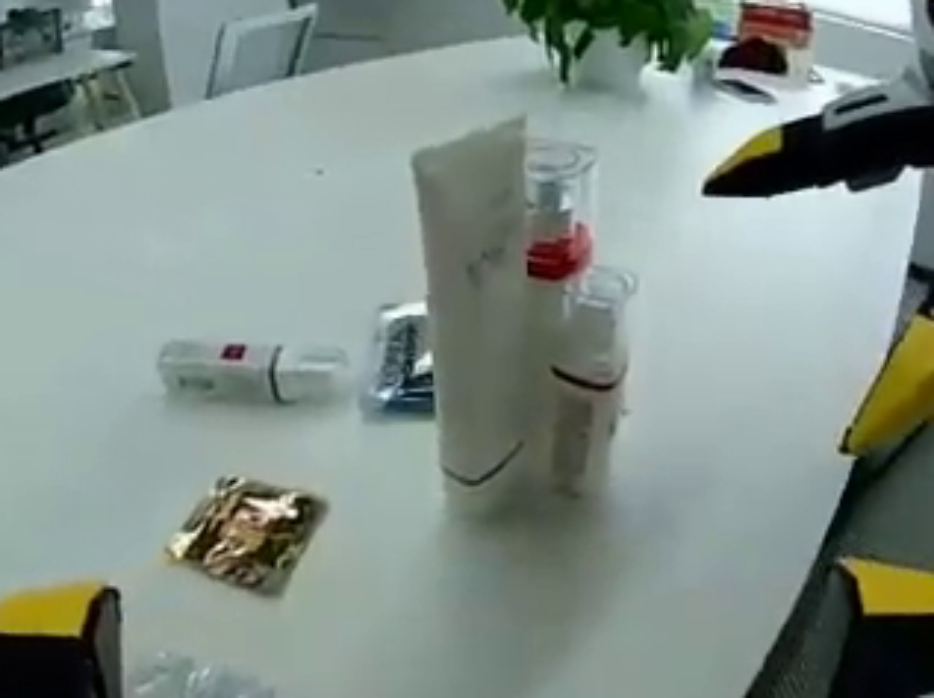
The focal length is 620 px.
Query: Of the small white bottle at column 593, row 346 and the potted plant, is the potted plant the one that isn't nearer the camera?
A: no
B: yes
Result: B
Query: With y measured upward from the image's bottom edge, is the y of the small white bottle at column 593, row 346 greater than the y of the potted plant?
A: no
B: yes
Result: A
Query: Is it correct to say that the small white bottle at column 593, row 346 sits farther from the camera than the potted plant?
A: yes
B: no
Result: B
